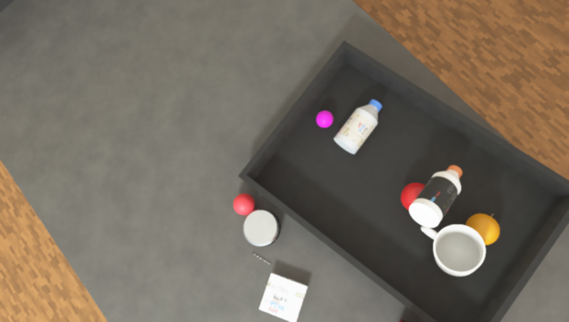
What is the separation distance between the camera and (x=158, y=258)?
104.6 centimetres

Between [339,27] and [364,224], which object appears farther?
[339,27]

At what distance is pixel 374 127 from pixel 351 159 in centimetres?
9.3

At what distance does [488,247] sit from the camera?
0.94 meters

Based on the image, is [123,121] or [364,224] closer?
[364,224]

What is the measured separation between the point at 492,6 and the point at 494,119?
462 mm

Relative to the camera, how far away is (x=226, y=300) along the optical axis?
100.0cm

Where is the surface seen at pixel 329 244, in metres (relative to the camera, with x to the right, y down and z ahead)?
(0.096, 0.176, 0.919)

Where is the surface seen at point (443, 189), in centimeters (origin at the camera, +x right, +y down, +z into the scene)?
(31.3, 5.6, 85.8)

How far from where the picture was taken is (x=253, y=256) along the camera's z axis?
39.86 inches

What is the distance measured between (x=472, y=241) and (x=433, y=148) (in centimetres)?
22.4

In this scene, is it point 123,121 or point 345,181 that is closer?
point 345,181

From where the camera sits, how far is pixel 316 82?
3.288 feet

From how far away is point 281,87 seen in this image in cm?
109.4

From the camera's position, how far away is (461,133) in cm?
98.9

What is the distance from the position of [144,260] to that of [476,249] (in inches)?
29.54

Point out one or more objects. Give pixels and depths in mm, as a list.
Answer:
- ball (324, 119): 1015 mm
- bottle (358, 127): 978 mm
- mug (457, 249): 904 mm

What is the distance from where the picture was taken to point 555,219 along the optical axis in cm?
89.3
